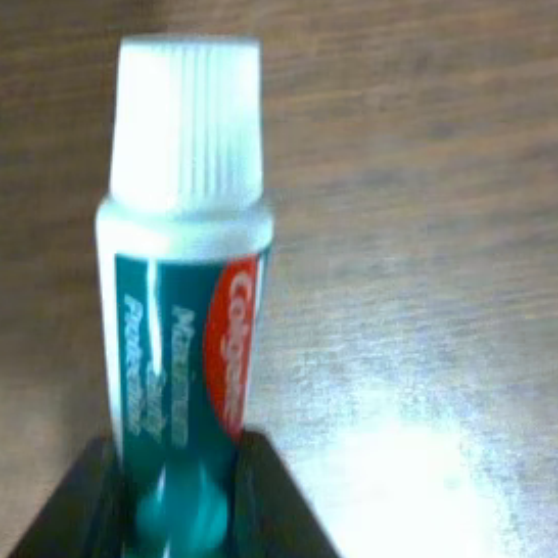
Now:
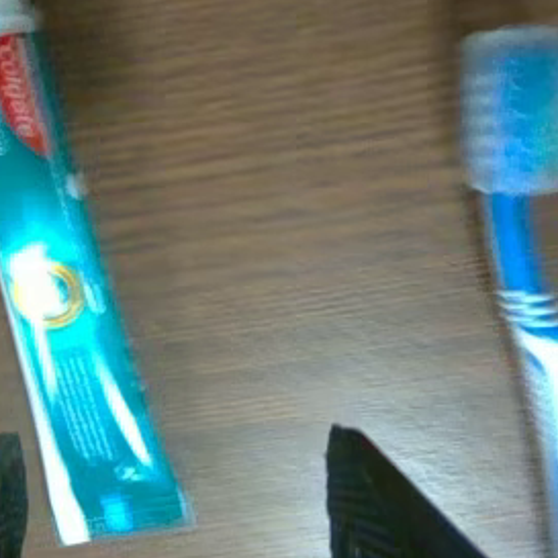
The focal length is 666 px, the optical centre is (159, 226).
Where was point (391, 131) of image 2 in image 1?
out of view
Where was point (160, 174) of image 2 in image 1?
hidden
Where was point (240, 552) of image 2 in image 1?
out of view
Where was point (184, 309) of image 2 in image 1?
hidden
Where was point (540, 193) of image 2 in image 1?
out of view
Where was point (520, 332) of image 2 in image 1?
out of view
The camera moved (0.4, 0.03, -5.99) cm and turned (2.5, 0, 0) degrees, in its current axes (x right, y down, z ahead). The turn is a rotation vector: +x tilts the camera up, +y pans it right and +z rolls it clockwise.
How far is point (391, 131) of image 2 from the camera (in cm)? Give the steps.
Match in image 1: out of view, so can't triangulate
Depth ≈ 15.9 cm
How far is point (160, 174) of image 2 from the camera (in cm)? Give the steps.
Match in image 1: hidden, so can't triangulate
Depth ≈ 16.0 cm
